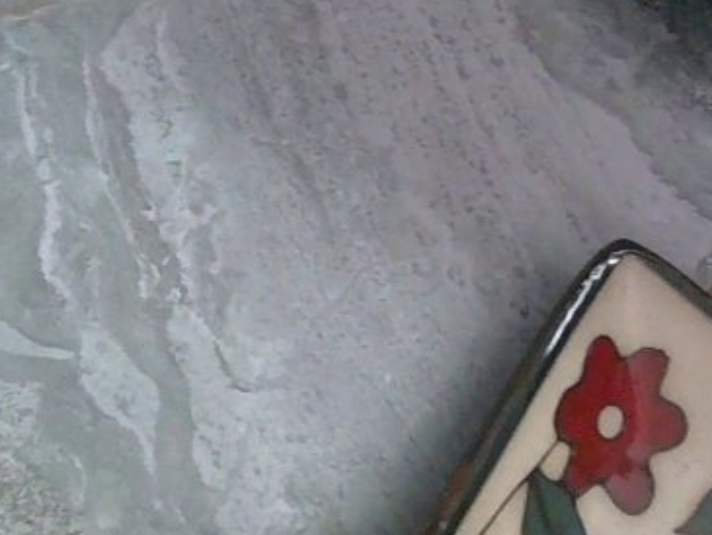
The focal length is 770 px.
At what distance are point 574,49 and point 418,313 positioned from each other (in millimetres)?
85

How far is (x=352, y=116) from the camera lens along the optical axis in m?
0.189

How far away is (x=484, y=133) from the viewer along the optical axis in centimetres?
19.7

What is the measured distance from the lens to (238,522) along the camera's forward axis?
0.169 metres

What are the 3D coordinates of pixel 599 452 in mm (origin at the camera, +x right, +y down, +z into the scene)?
(58, 44, 176)

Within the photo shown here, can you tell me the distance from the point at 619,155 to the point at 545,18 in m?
0.042

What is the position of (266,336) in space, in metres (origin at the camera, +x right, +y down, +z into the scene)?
(-0.020, 0.016, 0.177)

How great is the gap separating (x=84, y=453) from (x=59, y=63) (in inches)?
3.32

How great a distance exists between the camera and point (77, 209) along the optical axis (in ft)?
0.561

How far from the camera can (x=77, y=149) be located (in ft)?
0.568

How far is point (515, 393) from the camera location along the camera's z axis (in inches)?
6.54

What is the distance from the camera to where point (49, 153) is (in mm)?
172

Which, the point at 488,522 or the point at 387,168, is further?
the point at 387,168

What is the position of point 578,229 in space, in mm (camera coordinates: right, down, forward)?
(59, -10, 200)

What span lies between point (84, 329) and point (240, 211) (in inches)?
1.67

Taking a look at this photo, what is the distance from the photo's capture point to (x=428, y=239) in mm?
189

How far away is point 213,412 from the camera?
17.1cm

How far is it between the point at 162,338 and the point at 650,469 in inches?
4.76

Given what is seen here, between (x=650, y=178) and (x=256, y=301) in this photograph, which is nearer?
(x=256, y=301)

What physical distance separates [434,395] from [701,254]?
8.9 centimetres

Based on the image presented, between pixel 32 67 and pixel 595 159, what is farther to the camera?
pixel 595 159
